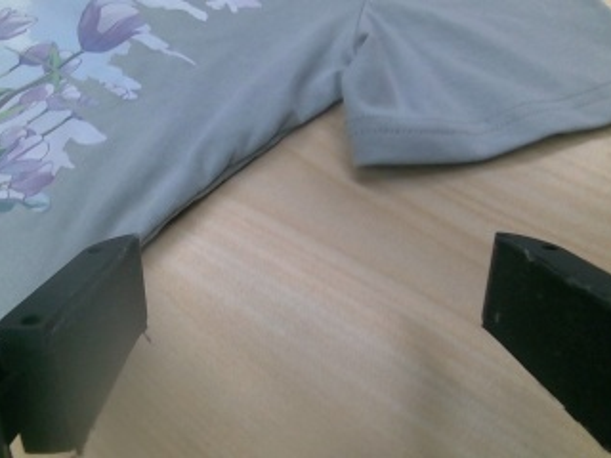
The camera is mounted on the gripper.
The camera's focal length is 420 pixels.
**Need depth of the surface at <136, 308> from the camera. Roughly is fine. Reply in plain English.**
Estimated at 9 cm.

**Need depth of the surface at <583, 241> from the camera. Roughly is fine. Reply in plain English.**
Estimated at 14 cm.

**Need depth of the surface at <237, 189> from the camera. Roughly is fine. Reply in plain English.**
Estimated at 15 cm.

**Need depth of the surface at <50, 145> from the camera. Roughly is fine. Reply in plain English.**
Estimated at 16 cm.

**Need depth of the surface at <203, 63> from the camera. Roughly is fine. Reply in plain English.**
Estimated at 18 cm.

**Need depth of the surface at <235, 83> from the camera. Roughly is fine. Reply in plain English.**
Estimated at 18 cm.

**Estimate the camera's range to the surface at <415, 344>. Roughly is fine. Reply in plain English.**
About 13 cm.

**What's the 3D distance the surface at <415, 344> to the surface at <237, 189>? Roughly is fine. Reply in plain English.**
Roughly 8 cm in a straight line.

